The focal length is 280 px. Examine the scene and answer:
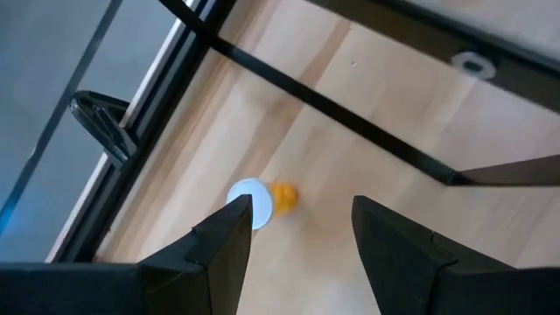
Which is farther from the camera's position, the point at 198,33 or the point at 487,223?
the point at 198,33

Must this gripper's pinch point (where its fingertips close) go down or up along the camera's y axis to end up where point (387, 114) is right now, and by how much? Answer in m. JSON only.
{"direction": "up", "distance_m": 0.050}

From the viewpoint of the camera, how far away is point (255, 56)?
223 millimetres

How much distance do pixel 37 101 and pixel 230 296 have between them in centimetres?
198.7

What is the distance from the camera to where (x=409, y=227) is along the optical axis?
7.7 centimetres

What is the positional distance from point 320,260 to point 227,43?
0.601ft

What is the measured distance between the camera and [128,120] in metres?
0.231

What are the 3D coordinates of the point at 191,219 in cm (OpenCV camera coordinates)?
(-7.4, 4.8, 22.9)

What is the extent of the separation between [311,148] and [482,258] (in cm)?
14.9

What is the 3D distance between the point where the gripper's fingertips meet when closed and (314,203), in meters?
0.095

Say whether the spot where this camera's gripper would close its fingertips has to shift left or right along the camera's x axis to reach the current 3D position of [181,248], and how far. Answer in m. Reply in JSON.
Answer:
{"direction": "left", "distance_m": 0.033}

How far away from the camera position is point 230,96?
22.7 centimetres

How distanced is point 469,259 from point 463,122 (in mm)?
147

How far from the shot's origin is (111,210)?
0.797 feet

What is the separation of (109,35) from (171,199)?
1.537 metres

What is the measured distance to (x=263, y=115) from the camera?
0.715ft

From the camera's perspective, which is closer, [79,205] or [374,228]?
[374,228]

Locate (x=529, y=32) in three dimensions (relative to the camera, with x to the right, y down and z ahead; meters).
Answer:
(0.151, -0.077, 0.171)

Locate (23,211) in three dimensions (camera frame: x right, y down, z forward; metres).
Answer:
(-1.324, 0.264, 1.434)

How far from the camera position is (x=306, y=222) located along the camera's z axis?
8.01 inches

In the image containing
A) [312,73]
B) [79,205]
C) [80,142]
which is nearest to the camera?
[312,73]

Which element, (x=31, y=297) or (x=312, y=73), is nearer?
(x=31, y=297)

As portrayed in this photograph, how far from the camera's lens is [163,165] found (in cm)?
24.0

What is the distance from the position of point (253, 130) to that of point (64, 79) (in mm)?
1725

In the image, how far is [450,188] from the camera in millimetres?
179

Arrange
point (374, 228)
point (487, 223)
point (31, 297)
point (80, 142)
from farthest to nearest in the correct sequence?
point (80, 142) > point (487, 223) > point (374, 228) > point (31, 297)

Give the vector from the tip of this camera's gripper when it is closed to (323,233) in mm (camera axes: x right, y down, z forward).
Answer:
(19, 33, 90)
